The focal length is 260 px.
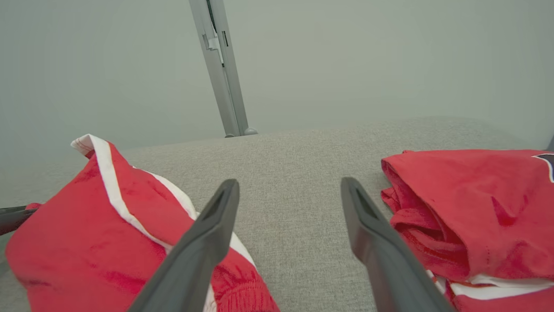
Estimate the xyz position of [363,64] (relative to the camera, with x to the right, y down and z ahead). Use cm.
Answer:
(22.0, -23.1, 66.0)

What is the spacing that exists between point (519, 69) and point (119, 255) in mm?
924

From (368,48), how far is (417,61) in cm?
13.3

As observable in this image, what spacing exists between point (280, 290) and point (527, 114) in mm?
901

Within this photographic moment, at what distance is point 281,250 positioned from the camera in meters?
0.218

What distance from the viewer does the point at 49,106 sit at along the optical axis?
71.9 centimetres

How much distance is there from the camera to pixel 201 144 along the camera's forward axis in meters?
0.444

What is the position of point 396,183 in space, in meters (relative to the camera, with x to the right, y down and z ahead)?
(0.116, 0.027, 0.248)

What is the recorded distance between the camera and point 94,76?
67.8 cm

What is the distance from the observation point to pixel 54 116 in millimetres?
735

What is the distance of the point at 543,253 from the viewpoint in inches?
6.28

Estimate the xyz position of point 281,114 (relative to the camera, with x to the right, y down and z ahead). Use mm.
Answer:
(11, -117, 735)

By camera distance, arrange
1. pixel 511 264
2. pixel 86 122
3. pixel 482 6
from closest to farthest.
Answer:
pixel 511 264 → pixel 482 6 → pixel 86 122

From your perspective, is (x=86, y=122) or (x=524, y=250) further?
(x=86, y=122)

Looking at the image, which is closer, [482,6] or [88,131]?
[482,6]

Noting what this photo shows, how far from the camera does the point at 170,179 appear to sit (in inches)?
13.16

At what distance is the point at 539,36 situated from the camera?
0.600m

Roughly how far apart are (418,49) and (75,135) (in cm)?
98.0

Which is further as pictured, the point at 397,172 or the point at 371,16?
the point at 371,16

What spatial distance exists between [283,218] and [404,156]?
0.139 m

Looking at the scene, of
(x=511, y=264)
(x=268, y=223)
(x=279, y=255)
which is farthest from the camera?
(x=268, y=223)

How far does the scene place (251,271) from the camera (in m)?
0.156

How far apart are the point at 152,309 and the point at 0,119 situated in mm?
1059
